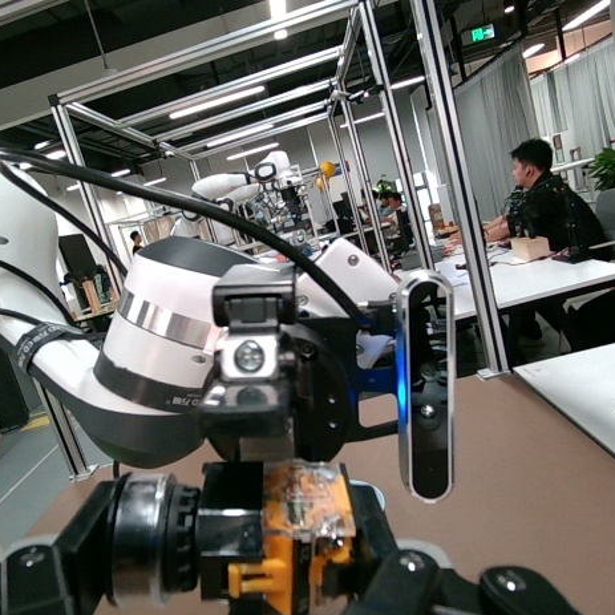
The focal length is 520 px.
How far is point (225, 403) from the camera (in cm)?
13.0
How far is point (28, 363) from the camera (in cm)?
34.4
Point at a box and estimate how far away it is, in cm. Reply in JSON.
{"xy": [526, 249], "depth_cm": 255.2}
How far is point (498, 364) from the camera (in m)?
1.293
